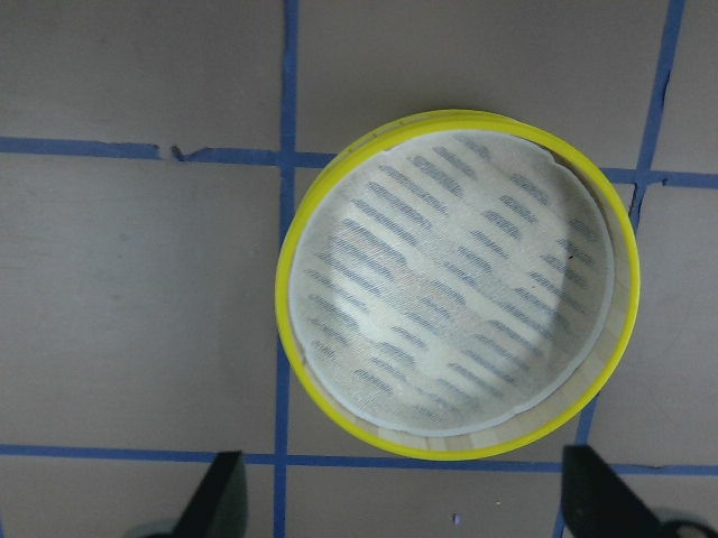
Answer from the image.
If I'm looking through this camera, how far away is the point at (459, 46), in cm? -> approximately 32.1 cm
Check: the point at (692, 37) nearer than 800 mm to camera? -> yes
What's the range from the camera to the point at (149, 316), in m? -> approximately 0.375 m
